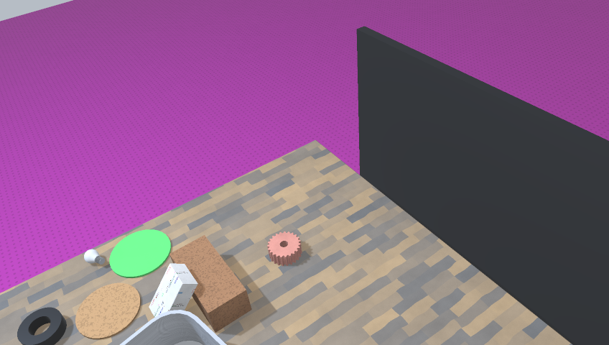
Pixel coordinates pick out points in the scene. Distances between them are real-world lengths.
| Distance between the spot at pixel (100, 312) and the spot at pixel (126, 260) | 0.101 meters |
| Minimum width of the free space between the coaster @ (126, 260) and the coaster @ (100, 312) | 0.013 meters |
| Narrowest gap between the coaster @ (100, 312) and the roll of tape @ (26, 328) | 0.014 meters |
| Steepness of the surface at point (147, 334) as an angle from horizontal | 90° |
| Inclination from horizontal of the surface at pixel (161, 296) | 50° |
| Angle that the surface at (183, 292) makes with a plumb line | 1° |
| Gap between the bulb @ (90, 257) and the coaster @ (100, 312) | 0.045 meters |
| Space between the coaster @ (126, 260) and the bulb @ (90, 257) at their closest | 0.007 meters |
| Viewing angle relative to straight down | 50° |
